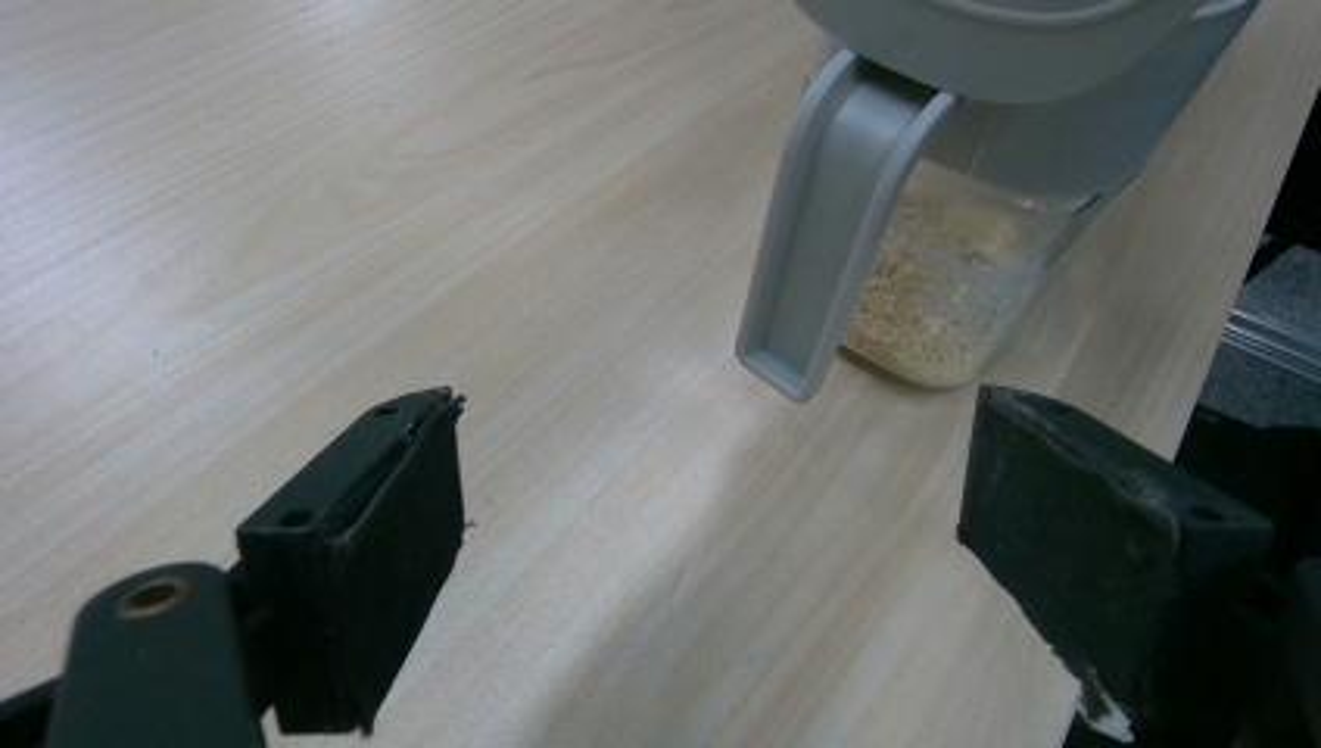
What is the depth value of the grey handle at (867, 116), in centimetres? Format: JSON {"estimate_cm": 11.8}
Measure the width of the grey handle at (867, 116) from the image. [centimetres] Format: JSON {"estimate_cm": 2.2}
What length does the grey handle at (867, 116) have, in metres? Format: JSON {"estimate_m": 0.068}
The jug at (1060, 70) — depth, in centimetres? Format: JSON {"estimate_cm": 10.1}
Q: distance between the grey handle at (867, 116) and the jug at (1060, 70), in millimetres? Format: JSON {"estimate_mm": 29}
